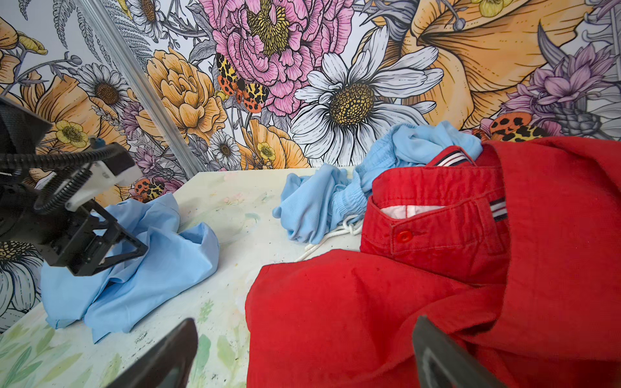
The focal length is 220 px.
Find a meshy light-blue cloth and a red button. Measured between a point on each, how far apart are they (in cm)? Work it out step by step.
Meshy light-blue cloth: pixel (320, 198), depth ≈ 35.7 cm
Red button: pixel (404, 236), depth ≈ 22.3 cm
Difference in the image plane ≈ 8.6 cm
Depth difference = 35.7 - 22.3 = 13.4 cm
Straight-line distance = √(difference in the image plane² + depth difference²) = √(8.6² + 13.4²) = 15.9 cm
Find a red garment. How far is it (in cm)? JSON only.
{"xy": [514, 283], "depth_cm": 15.3}
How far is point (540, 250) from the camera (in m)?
0.16
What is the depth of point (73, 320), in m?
0.39
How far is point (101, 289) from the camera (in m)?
0.34
